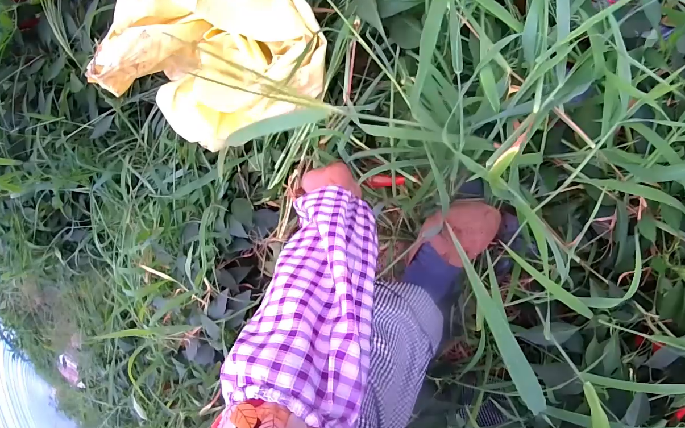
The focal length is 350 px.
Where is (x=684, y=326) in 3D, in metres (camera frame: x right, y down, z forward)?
(0.315, 0.111, 0.195)

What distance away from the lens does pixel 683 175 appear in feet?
0.545

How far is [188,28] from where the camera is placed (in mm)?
367

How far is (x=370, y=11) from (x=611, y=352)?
0.439 meters

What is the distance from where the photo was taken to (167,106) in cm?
45.1

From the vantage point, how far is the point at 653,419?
30.3 cm

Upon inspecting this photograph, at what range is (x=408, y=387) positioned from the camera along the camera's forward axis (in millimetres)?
424

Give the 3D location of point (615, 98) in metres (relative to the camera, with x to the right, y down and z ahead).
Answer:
(0.218, -0.099, 0.210)

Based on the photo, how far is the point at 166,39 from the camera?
0.355 metres

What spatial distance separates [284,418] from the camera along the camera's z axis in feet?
0.581

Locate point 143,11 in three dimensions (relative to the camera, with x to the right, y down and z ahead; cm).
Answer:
(-25.8, -23.8, 32.0)

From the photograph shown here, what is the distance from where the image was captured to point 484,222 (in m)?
0.410

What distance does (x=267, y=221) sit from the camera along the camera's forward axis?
0.646m
